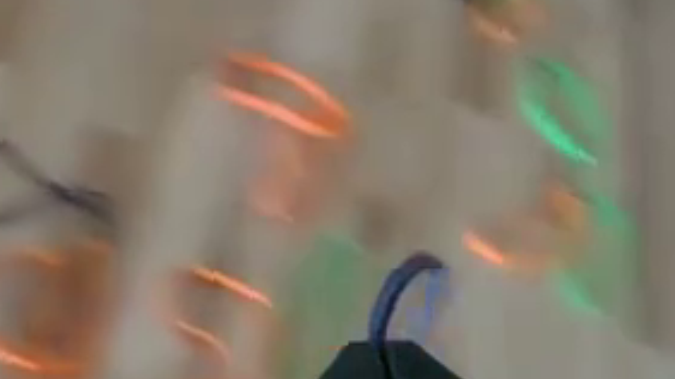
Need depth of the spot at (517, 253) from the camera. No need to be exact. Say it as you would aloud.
forty-two centimetres
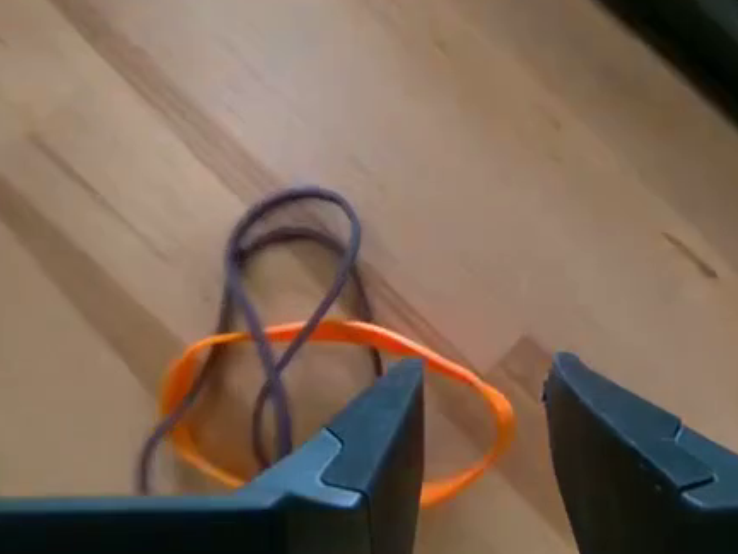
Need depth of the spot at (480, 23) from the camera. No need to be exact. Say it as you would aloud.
thirteen centimetres
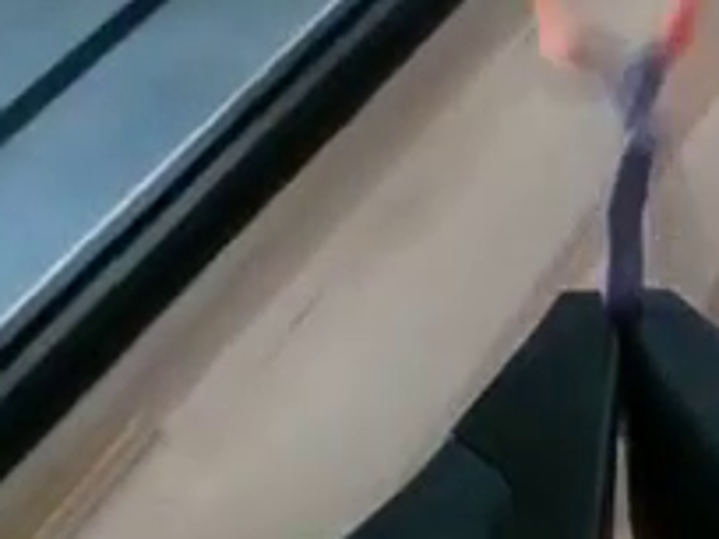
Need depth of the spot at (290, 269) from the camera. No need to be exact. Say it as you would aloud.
thirty-two centimetres
